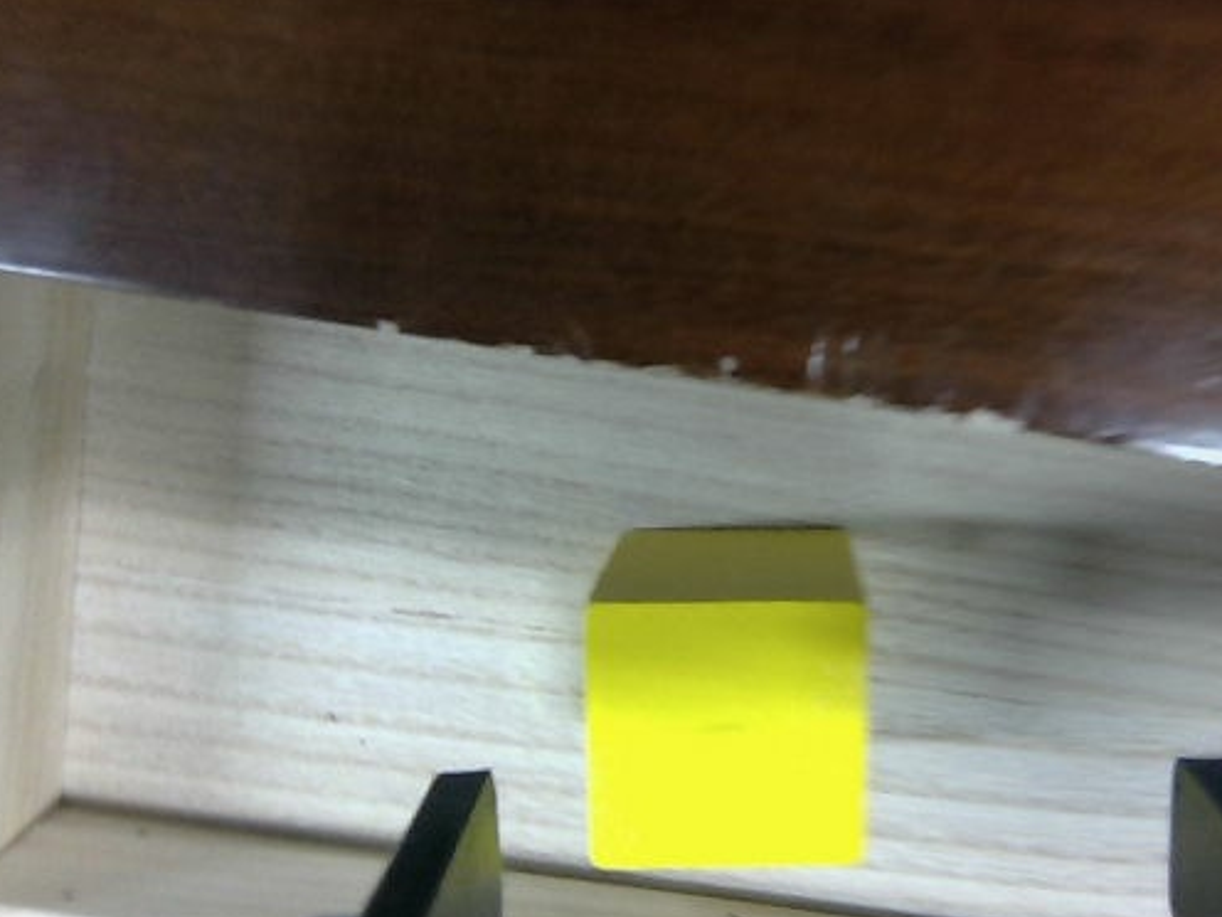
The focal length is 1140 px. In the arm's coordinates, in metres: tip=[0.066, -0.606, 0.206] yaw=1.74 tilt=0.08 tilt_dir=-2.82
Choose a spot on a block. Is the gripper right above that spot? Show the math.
Block: pixel (728, 637)
Where the gripper would land: (814, 701)
Gap right in the picture: about -0.015 m
Gap up in the picture: about 0.012 m
Picture right, in the arm's axes = (cos(yaw), sin(yaw)) = (cos(1.74), sin(1.74)) = (-0.168, 0.986)
Picture up, in the arm's axes = (-sin(yaw), cos(yaw)) = (-0.986, -0.168)
Move = gap right * picture right + gap up * picture up = -0.015 * (-0.168, 0.986) + 0.012 * (-0.986, -0.168) = (-0.009, -0.017) m
New position = tip + move = (0.066, -0.606) + (-0.009, -0.017) = (0.057, -0.623) m
Length of the move = sqrt((-0.009)^2 + (-0.017)^2) = 0.019 m
Lined up (within 0.02 m)? 0.019 < 0.02, so yes
